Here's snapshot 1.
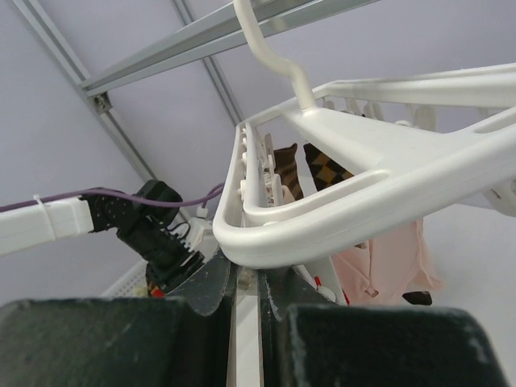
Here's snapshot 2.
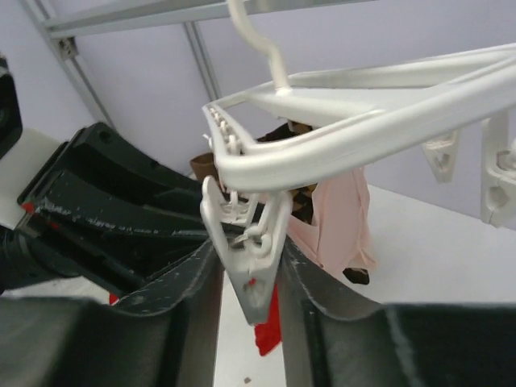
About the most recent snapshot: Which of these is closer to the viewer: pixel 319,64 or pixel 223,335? Pixel 223,335.
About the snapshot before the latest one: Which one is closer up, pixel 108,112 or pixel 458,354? Pixel 458,354.
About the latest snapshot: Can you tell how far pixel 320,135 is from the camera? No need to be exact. 10 centimeters.
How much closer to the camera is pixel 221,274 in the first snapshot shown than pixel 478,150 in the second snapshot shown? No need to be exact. 44 centimeters.
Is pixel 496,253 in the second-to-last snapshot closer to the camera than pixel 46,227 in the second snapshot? No.
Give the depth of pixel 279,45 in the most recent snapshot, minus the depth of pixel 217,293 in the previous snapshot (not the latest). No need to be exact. 60 centimeters.
